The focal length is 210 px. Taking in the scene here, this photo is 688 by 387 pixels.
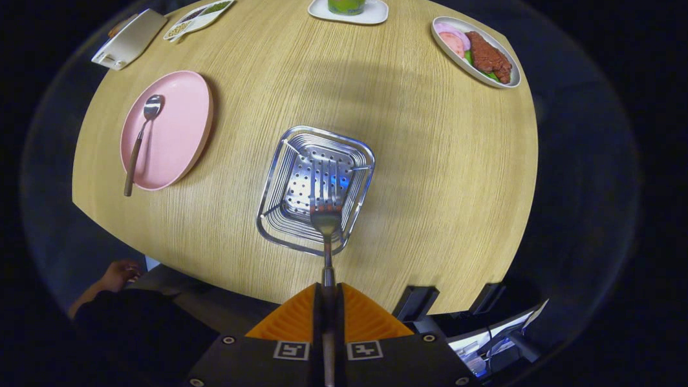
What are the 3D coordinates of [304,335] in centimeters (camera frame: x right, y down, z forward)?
(-1.6, 7.3, 7.3)

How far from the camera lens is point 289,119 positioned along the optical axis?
0.247 m

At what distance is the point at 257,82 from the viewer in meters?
0.239

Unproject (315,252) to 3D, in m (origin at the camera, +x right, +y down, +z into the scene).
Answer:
(-0.035, 0.087, 0.259)

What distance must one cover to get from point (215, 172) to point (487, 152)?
1.307 feet

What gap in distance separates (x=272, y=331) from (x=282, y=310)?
22mm

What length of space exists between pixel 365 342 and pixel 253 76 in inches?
13.41

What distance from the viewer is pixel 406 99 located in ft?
0.837

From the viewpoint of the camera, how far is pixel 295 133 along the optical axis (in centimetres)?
24.5

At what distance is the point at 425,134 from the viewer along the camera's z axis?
260 millimetres

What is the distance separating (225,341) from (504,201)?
388 millimetres

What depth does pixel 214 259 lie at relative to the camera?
267 mm

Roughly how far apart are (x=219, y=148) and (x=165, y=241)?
0.704ft

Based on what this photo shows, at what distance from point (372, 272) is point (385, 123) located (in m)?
0.231

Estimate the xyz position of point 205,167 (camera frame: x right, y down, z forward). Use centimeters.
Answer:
(-19.1, -4.3, 24.7)

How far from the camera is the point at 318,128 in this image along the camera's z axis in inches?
9.64

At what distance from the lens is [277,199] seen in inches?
10.01

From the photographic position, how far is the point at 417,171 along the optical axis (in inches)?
10.36
